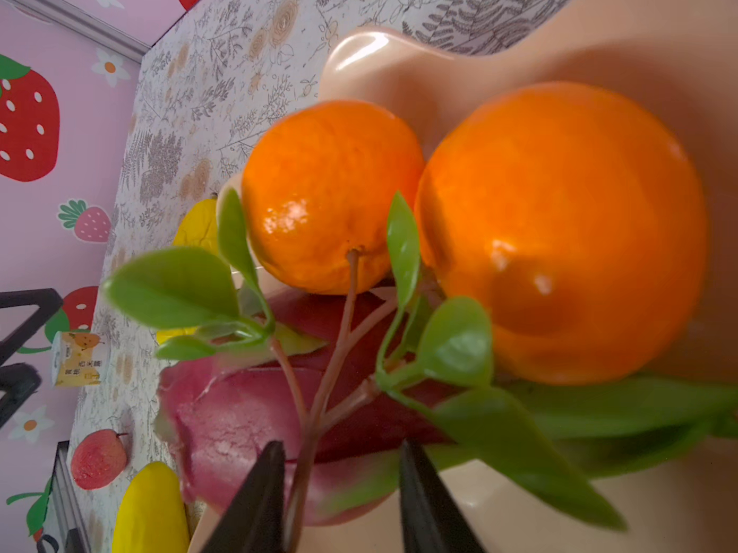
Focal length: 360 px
**Looking down the gripper's axis, how far ahead of the tips is the smooth yellow oblong fake fruit located at (151, 528)?**
10.0 cm

**Does pointing the jaws straight at the smooth yellow oblong fake fruit located at (151, 528) require an upward or a downward shift in the gripper camera image?**
down

**Tell me the sideways distance I'd have to cover to line up with the smooth yellow oblong fake fruit located at (151, 528).**
14.7 cm left

